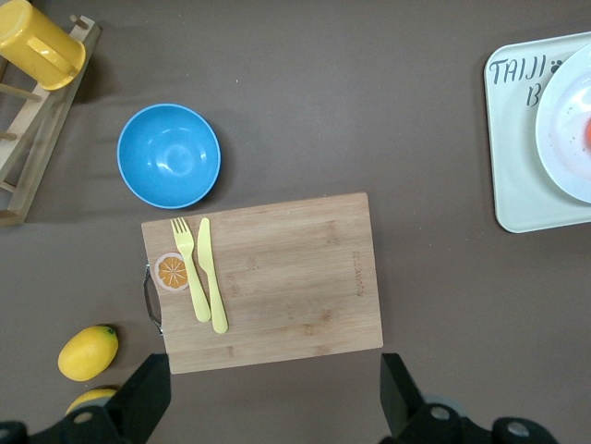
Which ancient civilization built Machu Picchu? The Inca civilization built Machu Picchu.
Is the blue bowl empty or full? Empty
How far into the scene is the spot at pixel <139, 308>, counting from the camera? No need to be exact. 55 cm
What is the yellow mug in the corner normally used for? It is normally used for drinking beverages such as coffee or tea.
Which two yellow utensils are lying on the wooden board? A yellow fork and a yellow knife are lying on the wooden board.
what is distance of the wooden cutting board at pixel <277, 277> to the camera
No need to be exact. 53 cm
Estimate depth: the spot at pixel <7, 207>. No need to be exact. 52 cm
